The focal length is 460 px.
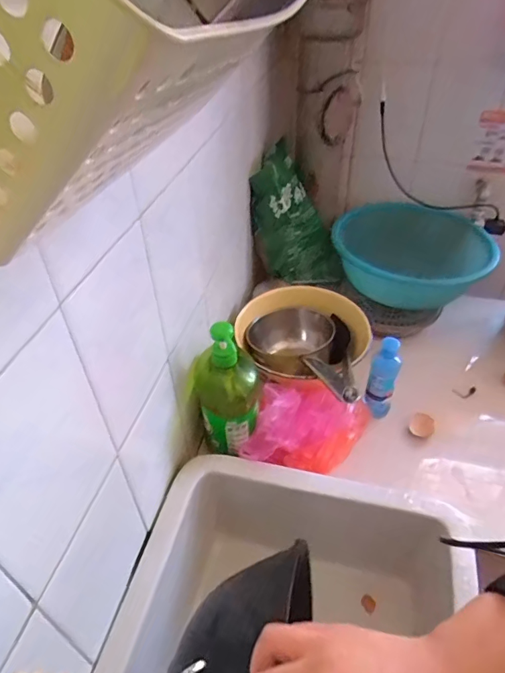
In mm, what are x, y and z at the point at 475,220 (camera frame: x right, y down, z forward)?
(497, -259, 1018)

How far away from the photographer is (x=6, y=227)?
0.565ft

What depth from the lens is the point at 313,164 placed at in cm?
104.2

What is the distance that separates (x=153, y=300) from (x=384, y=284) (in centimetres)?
52.9

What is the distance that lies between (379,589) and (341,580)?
6.0cm

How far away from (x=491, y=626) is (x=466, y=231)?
2.766 feet

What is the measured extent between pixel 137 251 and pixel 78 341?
132 mm

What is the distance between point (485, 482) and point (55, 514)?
0.630m

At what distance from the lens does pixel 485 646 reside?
0.887 ft

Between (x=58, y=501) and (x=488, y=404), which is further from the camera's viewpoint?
(x=488, y=404)

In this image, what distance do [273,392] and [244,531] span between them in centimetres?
23.8

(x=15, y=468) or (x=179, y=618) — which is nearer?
(x=15, y=468)

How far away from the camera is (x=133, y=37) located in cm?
11.5

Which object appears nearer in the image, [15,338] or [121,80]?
[121,80]

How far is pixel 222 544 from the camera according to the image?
2.467 ft

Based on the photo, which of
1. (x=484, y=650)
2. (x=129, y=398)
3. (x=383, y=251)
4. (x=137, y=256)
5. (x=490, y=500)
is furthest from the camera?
(x=383, y=251)

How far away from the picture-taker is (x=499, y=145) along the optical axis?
3.187 ft

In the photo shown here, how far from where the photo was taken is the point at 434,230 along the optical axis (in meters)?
0.965

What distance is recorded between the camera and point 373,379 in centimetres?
76.1

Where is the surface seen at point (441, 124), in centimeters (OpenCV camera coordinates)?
(40.4, -45.2, 97.6)

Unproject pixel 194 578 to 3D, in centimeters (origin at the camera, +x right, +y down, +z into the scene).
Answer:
(-9.2, 38.4, 73.0)

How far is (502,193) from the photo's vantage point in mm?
1032

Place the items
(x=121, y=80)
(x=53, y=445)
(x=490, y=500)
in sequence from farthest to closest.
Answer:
(x=490, y=500) > (x=53, y=445) > (x=121, y=80)
